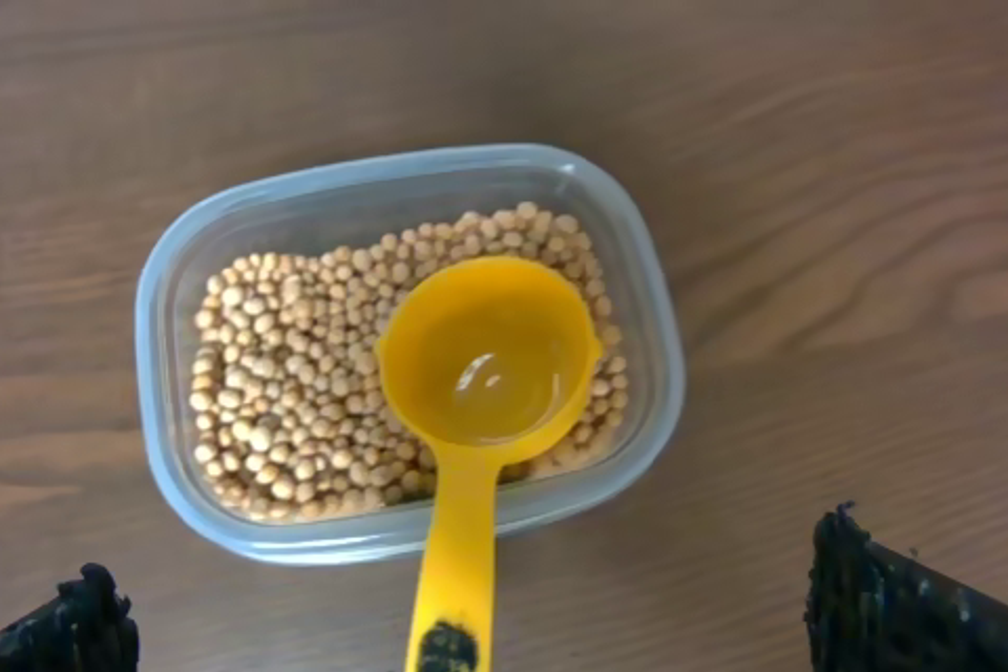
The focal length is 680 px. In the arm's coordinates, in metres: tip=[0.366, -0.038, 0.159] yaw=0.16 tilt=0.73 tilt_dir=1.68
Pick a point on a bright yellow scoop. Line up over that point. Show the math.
Bright yellow scoop: at (484, 379)
Spot straight below the gripper: (430, 607)
Offset right in the picture ≈ 0.016 m
Offset up in the picture ≈ 0.070 m
Picture right, in the arm's axes = (cos(yaw), sin(yaw)) = (cos(0.16), sin(0.16)) = (0.987, 0.159)
Picture up, in the arm's axes = (-sin(yaw), cos(yaw)) = (-0.159, 0.987)
Move = offset right · picture right + offset up · picture up = 0.016 · (0.987, 0.159) + 0.070 · (-0.159, 0.987) = (0.005, 0.072) m
Target = tip + move = (0.366, -0.038) + (0.005, 0.072) = (0.371, 0.034) m
Length of the move = √(0.005² + 0.072²) = 0.072 m
Lined up to begin with (within 0.02 m)? 0.072 ≥ 0.02, so no
